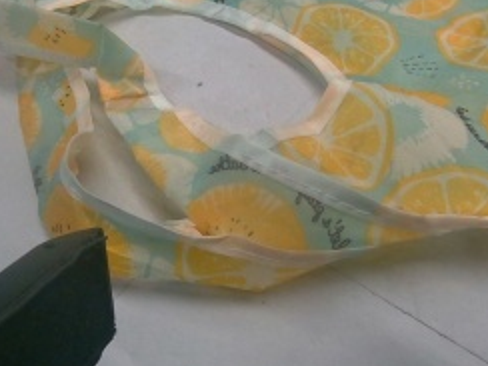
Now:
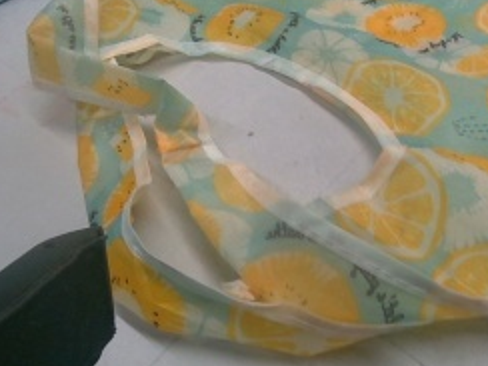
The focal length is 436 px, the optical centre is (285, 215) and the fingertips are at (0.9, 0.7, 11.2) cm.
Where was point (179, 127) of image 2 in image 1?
[123, 76]
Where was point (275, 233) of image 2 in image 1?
[218, 166]
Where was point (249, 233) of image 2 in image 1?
[193, 171]
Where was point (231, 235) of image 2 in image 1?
[176, 175]
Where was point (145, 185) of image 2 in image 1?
[86, 132]
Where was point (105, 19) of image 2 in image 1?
out of view
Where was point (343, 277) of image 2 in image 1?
[287, 204]
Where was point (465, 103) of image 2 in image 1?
[413, 42]
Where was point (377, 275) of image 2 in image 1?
[321, 200]
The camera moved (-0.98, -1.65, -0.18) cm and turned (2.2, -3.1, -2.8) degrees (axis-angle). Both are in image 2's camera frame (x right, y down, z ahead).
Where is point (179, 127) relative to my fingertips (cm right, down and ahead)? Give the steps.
In image 1: (123, 76)
Lens distortion: small
Without the rotation = (123, 76) rotated by (-2.2, 3.1, 2.8) degrees = (157, 90)
Disparity in y = 90 - 127 = -37 px
Pixels from centre = 90 - 215 = -125 px
Depth = (focal length * move down - pixels from centre * move ahead) / disparity = (436 * (-1.65) - (-125) * (-0.18)) / (-37) = (-719.4 - 22.5) / (-37) = -741.9 / (-37) = 20.1 cm
Right of the camera = (x - centre x) * depth / focal length = (179 - 285) * 20.1 / 436 = -4.9 cm
Down from the camera = (y - centre y) * depth / focal length = (127 - 215) * 20.1 / 436 = -4.1 cm
From the fingertips = (right, down, depth) - fingertips = (-4.9, -4.1, 20.1) - (0.9, 0.7, 11.2) = (-5.8, -4.8, 8.9) cm
Between the fingers? no
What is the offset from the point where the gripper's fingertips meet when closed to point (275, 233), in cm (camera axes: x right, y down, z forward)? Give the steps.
In image 1: (218, 166)
Lens distortion: small
Without the rotation = (218, 166) rotated by (-2.2, 3.1, 2.8) degrees = (244, 181)
Disparity in y = 181 - 233 = -52 px
Pixels from centre = 181 - 215 = -34 px
Depth = (focal length * move down - pixels from centre * move ahead) / disparity = (436 * (-1.65) - (-34) * (-0.18)) / (-52) = (-719.4 - 6.12) / (-52) = -725.52 / (-52) = 14.0 cm
Right of the camera = (x - centre x) * depth / focal length = (275 - 285) * 14.0 / 436 = -0.3 cm
Down from the camera = (y - centre y) * depth / focal length = (233 - 215) * 14.0 / 436 = 0.6 cm
From the fingertips = (right, down, depth) - fingertips = (-0.3, 0.6, 14.0) - (0.9, 0.7, 11.2) = (-1.2, -0.1, 2.8) cm
Between the fingers? no
